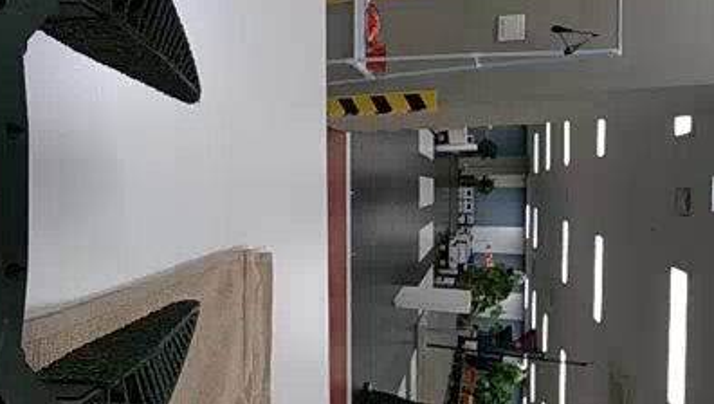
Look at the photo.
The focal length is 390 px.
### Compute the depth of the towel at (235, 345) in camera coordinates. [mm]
368 millimeters

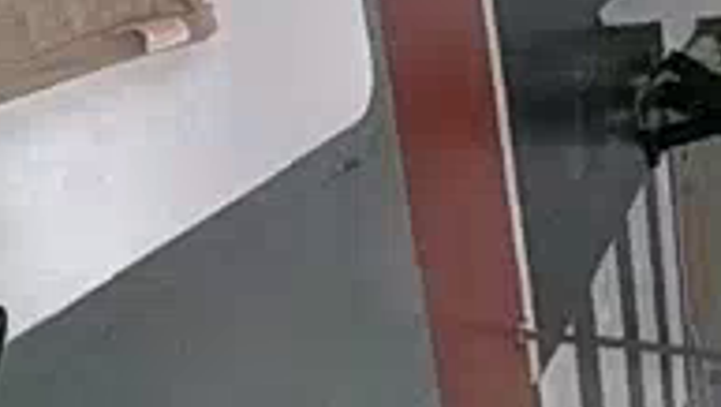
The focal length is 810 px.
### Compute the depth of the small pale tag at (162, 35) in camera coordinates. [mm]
372 millimeters

